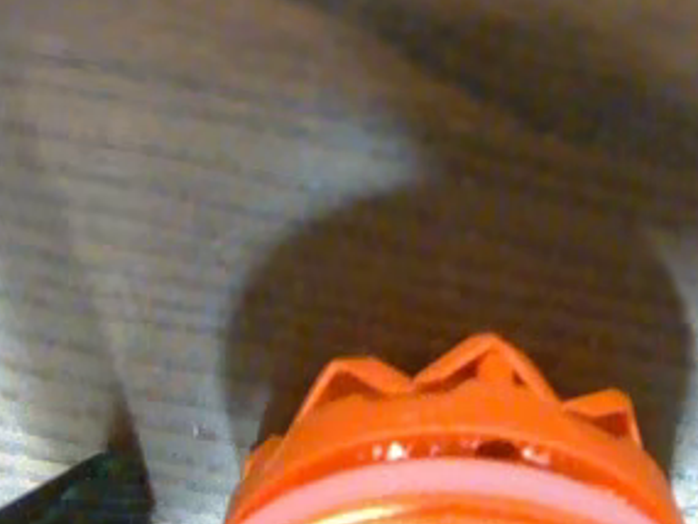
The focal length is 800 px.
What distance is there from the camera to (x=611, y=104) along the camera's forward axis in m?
0.071

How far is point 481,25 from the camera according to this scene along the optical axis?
69 millimetres

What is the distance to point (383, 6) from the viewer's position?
70mm

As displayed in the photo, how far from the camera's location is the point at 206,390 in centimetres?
9.3

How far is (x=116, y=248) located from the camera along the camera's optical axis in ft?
0.280

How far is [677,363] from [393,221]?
3.5cm

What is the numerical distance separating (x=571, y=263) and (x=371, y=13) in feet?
0.104

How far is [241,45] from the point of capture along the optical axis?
0.073 meters

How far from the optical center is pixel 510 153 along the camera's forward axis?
0.244ft

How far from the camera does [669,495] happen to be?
7.6cm

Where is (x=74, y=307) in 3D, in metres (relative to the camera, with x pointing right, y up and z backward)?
(-0.029, -0.005, -0.090)

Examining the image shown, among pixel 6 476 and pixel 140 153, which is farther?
pixel 6 476

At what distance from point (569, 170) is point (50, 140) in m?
0.050

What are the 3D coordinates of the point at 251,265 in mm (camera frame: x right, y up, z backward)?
(-10, 0, -84)

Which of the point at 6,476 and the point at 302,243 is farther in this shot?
the point at 6,476

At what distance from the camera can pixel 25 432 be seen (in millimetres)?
100

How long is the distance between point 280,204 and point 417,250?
0.047 ft

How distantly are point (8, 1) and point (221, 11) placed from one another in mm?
19

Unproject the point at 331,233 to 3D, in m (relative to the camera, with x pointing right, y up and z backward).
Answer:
(-0.001, 0.003, -0.081)

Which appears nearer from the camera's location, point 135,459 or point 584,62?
point 584,62
